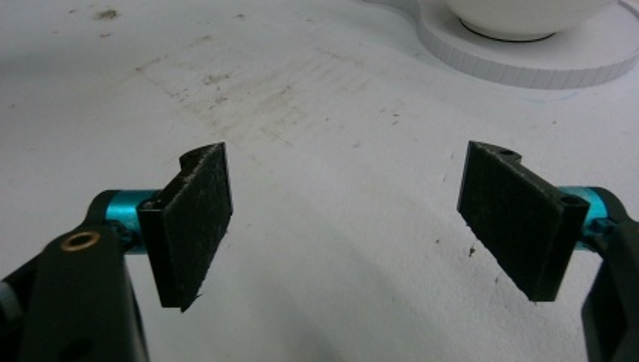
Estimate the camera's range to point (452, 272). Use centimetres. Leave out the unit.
14.6
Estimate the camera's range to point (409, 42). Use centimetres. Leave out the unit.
27.9
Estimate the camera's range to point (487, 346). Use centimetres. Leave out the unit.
12.6
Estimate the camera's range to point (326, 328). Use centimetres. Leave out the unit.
13.4
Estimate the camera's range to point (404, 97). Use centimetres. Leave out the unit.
23.0
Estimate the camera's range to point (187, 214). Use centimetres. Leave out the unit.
7.9
